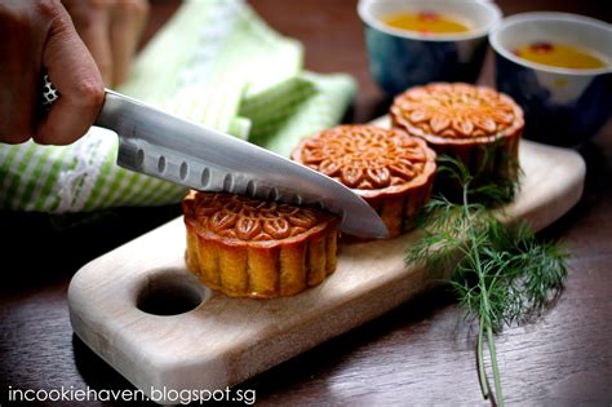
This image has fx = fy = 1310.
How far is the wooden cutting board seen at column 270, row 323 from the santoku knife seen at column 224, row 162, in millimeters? Approximately 83 mm
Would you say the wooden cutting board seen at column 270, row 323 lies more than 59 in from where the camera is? No
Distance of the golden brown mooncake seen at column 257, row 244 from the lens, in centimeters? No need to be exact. Approximately 65 cm
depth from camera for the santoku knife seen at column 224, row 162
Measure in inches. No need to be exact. Approximately 26 in
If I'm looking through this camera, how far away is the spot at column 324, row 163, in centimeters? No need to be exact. Approximately 71 cm
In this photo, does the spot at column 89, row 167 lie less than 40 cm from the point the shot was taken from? No
